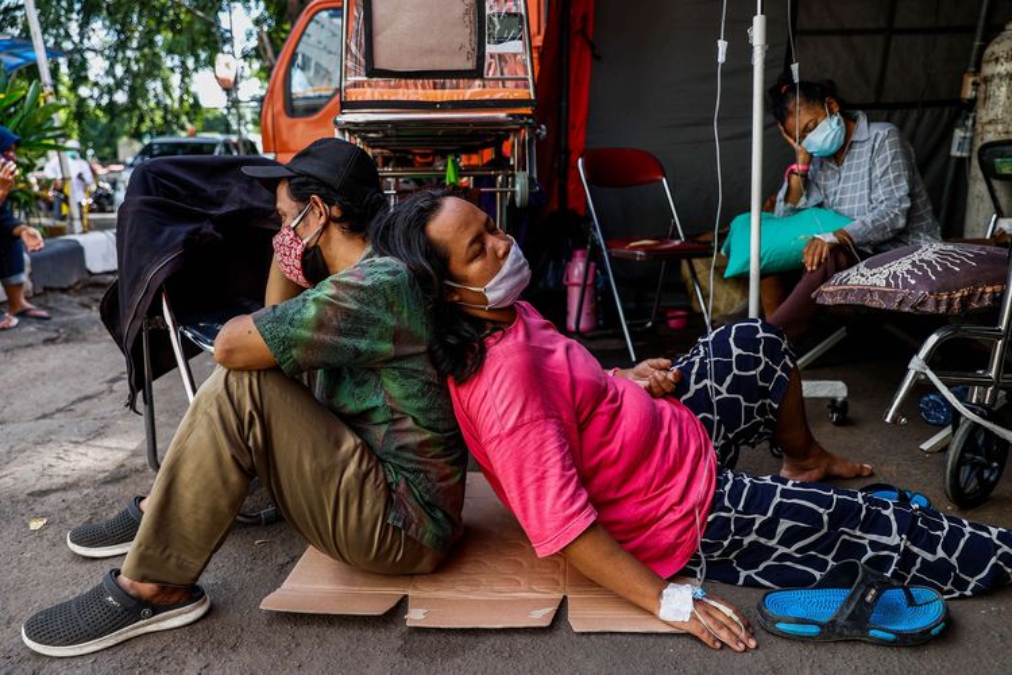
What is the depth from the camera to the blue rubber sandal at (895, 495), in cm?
208.4
